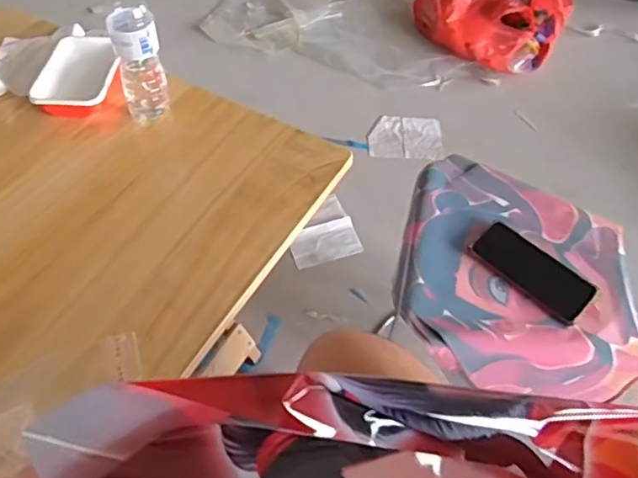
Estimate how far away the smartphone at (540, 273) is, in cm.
83.7
